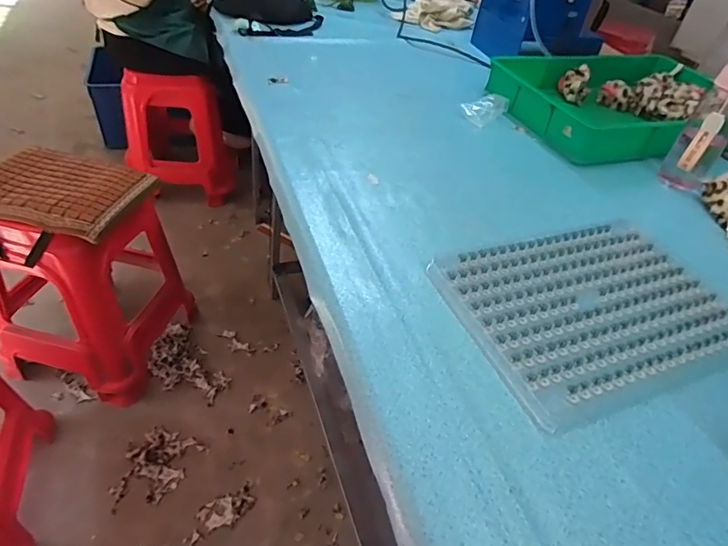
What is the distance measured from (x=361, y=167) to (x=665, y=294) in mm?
491

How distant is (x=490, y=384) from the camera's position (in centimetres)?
51.1

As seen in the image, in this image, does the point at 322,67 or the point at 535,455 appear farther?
the point at 322,67

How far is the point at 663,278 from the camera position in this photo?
67.2cm

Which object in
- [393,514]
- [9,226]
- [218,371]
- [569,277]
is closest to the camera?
[393,514]

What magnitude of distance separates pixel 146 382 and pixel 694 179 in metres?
1.341

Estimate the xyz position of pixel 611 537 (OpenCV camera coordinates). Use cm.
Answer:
(21.1, 22.5, 40.9)

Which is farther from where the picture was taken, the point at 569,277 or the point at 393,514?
the point at 569,277

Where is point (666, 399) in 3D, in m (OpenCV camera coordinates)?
(0.330, 0.138, 0.524)

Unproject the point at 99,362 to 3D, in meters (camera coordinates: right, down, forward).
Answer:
(-0.645, 0.219, 1.172)

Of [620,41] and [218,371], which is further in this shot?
[620,41]

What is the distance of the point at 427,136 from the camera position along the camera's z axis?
96.3 centimetres

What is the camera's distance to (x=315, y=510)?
110.6cm

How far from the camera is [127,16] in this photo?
4.897ft

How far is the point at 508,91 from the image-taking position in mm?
1053

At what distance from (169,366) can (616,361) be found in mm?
1150

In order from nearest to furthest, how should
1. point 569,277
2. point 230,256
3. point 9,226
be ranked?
point 569,277 → point 9,226 → point 230,256

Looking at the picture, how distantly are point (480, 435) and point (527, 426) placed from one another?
0.051m

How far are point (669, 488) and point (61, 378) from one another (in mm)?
1392

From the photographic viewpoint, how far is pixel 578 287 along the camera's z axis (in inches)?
25.14

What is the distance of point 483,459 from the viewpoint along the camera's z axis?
1.472 ft

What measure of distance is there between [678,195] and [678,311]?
0.347m

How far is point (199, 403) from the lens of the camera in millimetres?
1286
